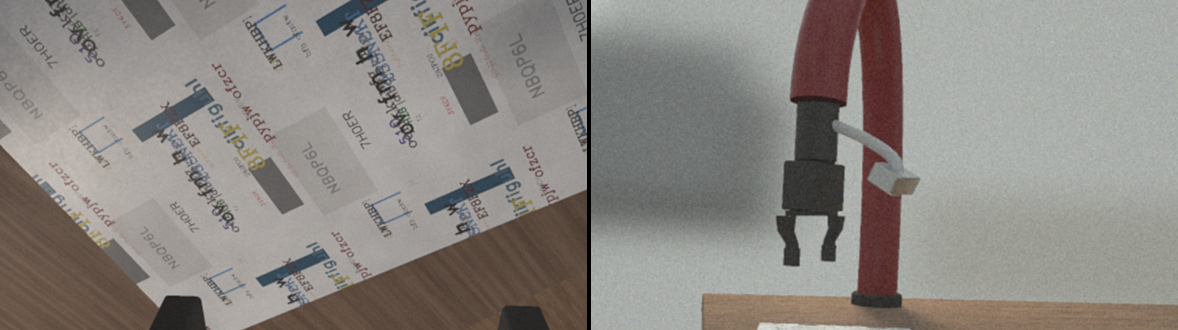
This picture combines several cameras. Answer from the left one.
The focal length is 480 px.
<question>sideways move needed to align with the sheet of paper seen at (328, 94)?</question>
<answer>Left: 1.1 centimeters.</answer>
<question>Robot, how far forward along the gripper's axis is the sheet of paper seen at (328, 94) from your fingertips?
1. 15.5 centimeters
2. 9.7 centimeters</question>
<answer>2</answer>
